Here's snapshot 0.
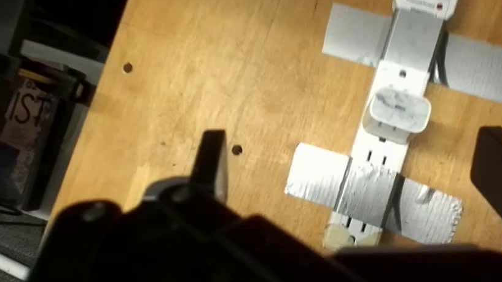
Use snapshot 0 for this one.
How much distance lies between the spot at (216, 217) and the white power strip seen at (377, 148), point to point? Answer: 11.2in
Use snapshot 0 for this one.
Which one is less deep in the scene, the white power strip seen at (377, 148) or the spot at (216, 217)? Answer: the spot at (216, 217)
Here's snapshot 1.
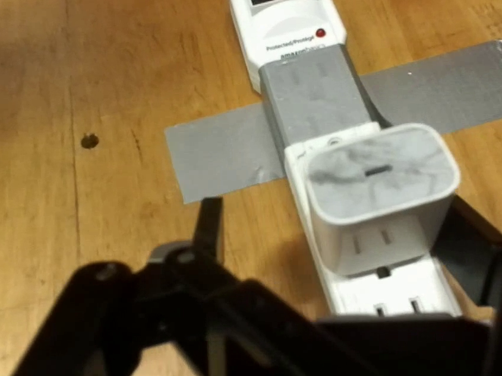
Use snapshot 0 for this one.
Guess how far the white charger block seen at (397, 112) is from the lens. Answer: 12.5in
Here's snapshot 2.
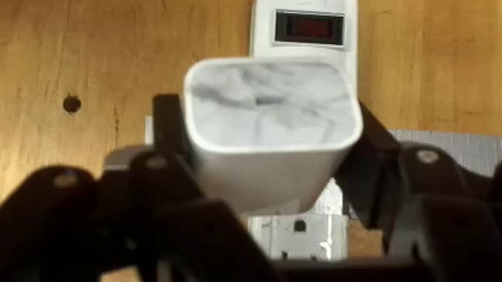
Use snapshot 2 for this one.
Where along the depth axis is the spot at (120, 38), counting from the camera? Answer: 11.8in
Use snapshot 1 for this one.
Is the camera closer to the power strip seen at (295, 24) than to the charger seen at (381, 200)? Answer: nope
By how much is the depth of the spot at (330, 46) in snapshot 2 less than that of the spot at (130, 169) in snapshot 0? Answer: 6.3in
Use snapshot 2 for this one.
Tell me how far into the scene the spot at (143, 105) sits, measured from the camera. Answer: 11.6in
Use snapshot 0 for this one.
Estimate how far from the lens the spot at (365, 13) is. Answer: 15.8in
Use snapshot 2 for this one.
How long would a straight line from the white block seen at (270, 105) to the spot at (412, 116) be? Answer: 7.1in
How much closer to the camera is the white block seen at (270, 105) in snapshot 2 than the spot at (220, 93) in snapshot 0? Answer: 11.0in
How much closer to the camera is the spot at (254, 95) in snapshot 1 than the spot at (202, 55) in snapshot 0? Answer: 7.5in
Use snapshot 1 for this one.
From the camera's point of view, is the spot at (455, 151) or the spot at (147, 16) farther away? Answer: the spot at (147, 16)
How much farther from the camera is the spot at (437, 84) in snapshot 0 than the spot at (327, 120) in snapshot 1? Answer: 7.6in
